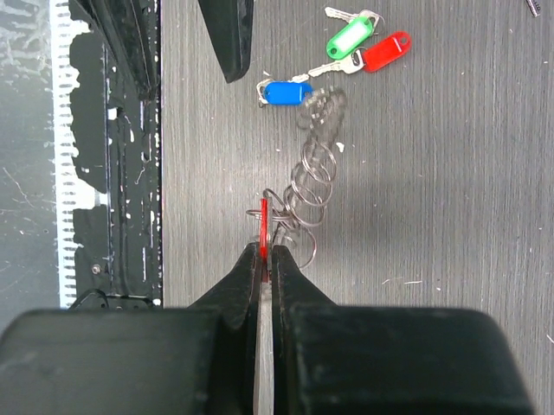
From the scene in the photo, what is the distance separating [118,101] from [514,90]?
400 mm

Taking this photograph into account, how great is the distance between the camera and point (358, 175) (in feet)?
1.112

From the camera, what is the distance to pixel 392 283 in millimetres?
341

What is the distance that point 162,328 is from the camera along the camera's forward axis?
34 mm

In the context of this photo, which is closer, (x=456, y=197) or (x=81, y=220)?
(x=456, y=197)

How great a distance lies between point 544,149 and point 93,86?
1.515 feet

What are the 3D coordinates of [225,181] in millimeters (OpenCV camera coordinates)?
(-50, -31, 360)

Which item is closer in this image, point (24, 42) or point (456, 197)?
point (456, 197)

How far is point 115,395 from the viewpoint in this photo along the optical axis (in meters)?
0.030

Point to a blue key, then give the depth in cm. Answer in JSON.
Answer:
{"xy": [286, 92], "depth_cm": 33.8}

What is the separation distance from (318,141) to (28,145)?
0.333 meters

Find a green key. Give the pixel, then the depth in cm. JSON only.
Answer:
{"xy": [348, 39], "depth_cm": 32.6}

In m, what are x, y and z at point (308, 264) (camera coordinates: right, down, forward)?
(0.037, 0.055, 0.350)

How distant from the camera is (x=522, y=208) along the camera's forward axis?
0.318 meters

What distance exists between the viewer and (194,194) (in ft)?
1.202

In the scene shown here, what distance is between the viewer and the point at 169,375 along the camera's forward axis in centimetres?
3.4

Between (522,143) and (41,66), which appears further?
(41,66)

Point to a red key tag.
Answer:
[264,226]

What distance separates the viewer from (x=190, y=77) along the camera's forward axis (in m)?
0.359

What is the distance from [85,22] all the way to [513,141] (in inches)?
18.02
